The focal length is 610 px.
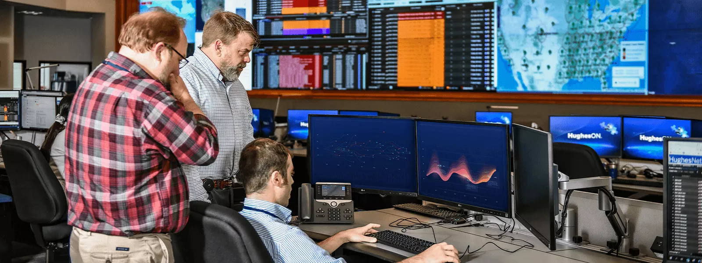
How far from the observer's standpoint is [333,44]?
241 inches

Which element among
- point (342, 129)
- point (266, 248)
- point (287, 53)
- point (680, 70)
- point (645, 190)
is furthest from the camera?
point (287, 53)

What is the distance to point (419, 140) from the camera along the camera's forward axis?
2395 millimetres

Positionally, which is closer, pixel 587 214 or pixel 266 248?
pixel 266 248

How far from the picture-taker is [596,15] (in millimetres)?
4887

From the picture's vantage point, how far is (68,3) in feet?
23.7

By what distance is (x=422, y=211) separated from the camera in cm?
261

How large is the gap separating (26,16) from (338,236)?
817 cm

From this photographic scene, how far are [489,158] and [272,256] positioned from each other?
0.87m

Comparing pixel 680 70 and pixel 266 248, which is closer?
pixel 266 248

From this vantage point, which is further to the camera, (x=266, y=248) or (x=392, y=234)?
(x=392, y=234)

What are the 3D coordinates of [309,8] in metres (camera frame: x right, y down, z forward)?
(-0.42, -1.23, 6.15)

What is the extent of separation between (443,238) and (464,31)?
3628mm

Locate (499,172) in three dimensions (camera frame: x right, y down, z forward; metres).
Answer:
(0.51, 0.14, 2.11)

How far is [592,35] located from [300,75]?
280 cm

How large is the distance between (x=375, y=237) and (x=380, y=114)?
9.36ft

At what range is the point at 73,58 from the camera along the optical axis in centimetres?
895

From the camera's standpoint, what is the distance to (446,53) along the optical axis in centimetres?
559

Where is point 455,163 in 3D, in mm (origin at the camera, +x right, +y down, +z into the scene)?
(383, 117, 2252)

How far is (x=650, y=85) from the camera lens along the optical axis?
188 inches

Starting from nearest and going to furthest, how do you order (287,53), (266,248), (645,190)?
(266,248) < (645,190) < (287,53)

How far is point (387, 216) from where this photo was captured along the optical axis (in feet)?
8.43

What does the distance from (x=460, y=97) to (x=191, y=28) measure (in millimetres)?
3143
